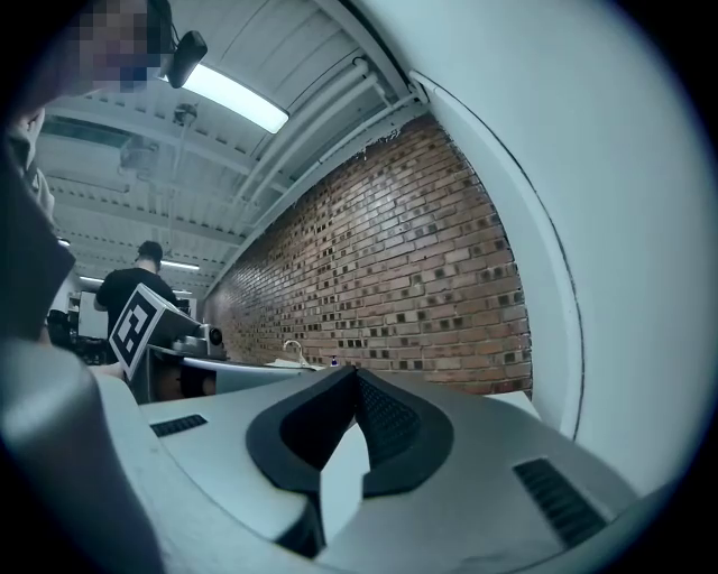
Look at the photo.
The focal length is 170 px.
Relative to the camera, is the point at [319, 314] nearer than the point at [366, 233]? Answer: no
What's the distance to the point at [357, 256] from the camera position? (Unit: cm) Leave out the unit. Answer: 106.0
Find the depth of the point at [300, 327]. (Unit: cm) Leave out the unit. Answer: 131.3
camera to the point at [438, 376] distance pls
(Unit: cm) Leave out the unit. Answer: 69.4
Camera distance of the point at [292, 293]? (Unit: cm) Leave out the unit. Answer: 143.4
the point at [448, 271] further than 40 centimetres from cam Answer: yes
